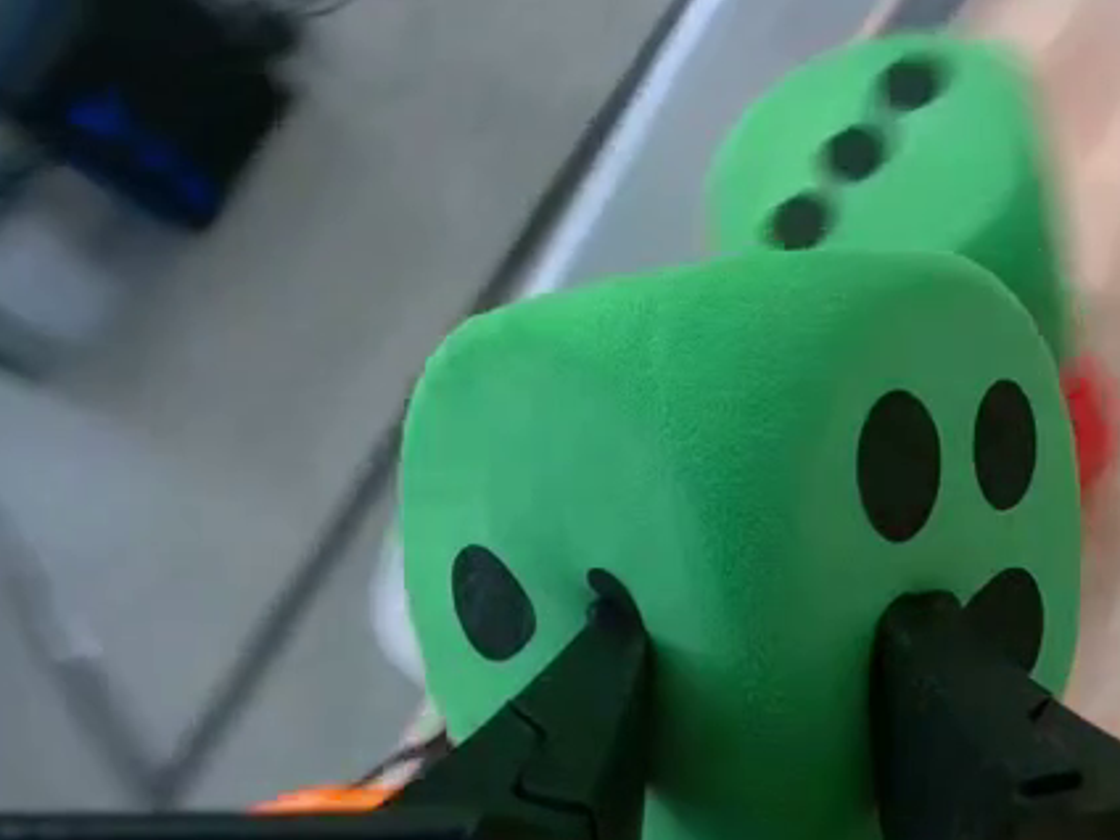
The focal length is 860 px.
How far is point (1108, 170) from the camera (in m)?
0.353
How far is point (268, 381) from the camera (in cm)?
182.9
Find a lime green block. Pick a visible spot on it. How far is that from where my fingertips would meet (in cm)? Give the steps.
Where the fingertips would meet: pixel (744, 632), depth ≈ 11.0 cm
Lime green block: pixel (706, 429), depth ≈ 8.4 cm
Forward = object depth − fingertip depth = 8.4 − 11.0 = -2.6 cm
Right of the fingertips ≈ -0.6 cm
Down from the fingertips ≈ -2.4 cm
Total distance = √(forward² + right² + down²) = √((-2.6)² + (-0.6)² + (-2.4)²) = 3.6 cm
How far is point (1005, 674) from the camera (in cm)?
8.0
